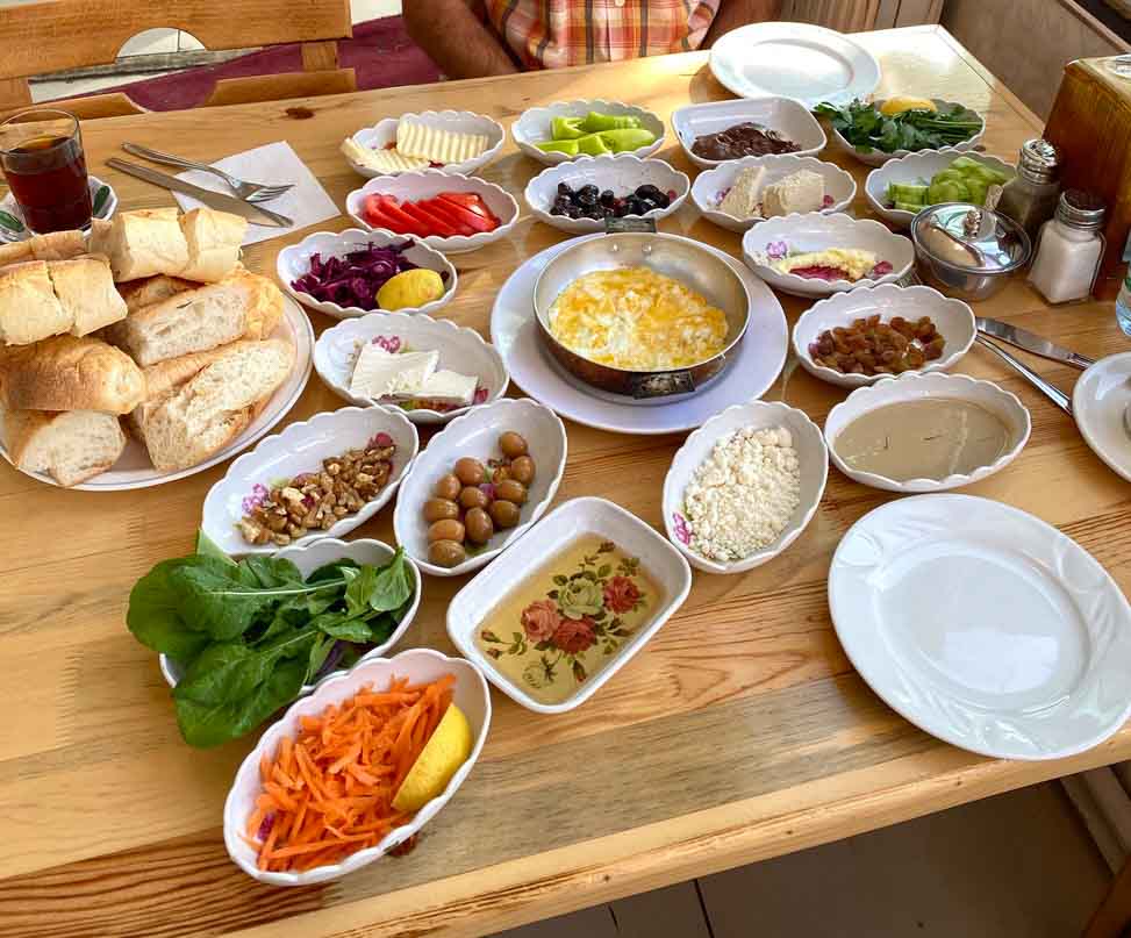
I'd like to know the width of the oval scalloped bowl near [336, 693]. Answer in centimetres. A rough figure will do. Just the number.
10

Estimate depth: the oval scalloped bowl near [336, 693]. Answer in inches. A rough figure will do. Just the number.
37

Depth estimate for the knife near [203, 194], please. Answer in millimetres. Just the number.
1292

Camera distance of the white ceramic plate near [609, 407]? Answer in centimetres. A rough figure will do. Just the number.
111

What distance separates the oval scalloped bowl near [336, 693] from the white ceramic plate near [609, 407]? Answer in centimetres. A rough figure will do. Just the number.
31

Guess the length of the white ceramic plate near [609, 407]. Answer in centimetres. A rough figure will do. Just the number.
21

